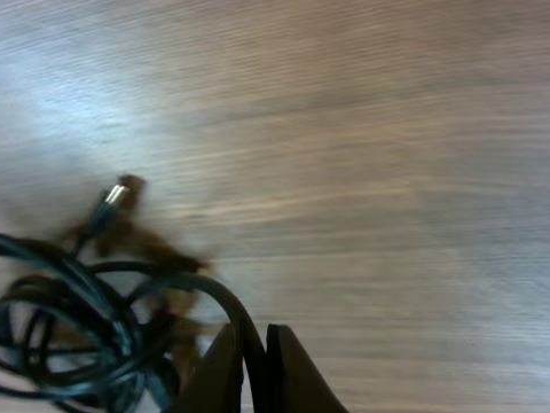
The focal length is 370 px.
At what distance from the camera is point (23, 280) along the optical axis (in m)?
0.199

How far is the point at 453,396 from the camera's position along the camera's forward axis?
0.205 meters

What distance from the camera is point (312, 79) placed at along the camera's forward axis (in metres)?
0.169

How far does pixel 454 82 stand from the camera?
0.161m

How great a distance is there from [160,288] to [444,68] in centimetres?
17.5

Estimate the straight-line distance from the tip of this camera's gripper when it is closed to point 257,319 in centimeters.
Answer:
11.9

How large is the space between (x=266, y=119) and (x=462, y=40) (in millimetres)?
89

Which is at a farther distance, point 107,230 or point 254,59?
point 107,230

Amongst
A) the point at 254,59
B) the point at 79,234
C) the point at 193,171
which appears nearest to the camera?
the point at 254,59

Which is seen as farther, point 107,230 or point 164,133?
point 107,230

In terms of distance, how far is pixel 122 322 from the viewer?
0.188m

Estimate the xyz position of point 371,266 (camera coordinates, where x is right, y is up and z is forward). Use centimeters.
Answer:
(4.9, -3.0, 19.1)

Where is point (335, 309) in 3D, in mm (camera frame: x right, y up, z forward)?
(32, -55, 201)

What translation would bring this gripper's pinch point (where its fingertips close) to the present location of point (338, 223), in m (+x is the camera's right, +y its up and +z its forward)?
(0.036, 0.026, 0.092)

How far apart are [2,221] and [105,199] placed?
75mm

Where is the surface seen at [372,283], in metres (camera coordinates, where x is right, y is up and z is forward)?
(0.050, -0.040, 0.193)

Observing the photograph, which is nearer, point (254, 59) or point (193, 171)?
point (254, 59)

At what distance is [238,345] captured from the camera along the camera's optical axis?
8.2cm

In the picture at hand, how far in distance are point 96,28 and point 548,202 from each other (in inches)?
8.88

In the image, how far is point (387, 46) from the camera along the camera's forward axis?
0.161m

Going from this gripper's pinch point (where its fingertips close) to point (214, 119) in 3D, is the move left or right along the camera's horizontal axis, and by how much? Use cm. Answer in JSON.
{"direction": "left", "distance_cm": 2.5}

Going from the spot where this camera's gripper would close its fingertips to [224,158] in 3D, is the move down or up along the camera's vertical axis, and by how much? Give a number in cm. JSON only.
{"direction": "up", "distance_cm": 5.8}

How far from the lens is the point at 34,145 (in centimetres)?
20.0

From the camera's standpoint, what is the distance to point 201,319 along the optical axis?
0.685 feet

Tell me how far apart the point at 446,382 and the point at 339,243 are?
0.321 feet

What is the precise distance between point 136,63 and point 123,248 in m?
0.101

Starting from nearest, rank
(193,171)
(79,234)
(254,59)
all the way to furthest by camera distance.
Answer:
1. (254,59)
2. (193,171)
3. (79,234)
